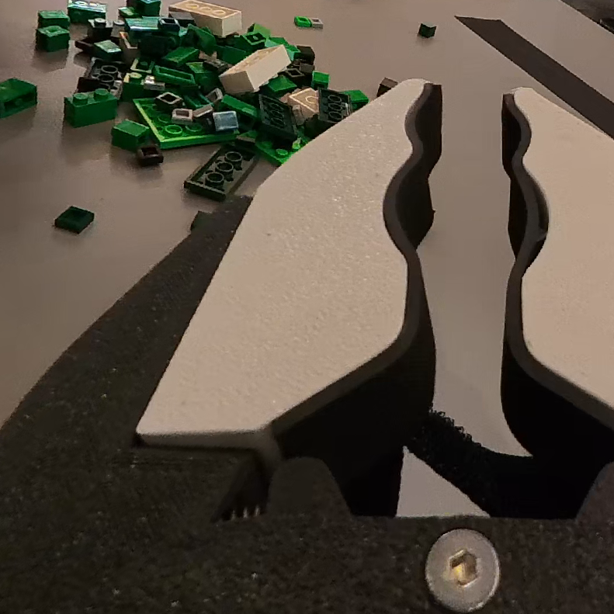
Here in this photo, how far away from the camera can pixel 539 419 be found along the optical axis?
0.239 feet

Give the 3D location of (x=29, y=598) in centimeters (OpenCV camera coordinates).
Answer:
(-2.0, 2.2, 6.6)

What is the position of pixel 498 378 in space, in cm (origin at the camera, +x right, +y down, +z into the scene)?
(6.4, 2.2, 21.1)

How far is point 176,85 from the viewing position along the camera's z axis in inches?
10.87

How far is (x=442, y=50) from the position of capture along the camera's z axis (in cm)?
39.0

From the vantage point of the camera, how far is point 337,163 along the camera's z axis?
3.94 inches

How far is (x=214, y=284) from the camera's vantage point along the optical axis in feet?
0.28

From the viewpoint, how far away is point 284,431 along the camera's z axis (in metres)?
0.07

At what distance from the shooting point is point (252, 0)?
0.38 m

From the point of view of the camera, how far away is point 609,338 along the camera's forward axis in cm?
7.0

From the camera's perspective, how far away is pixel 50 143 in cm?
25.3

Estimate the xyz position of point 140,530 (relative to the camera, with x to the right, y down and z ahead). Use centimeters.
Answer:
(-1.3, 1.8, 6.8)
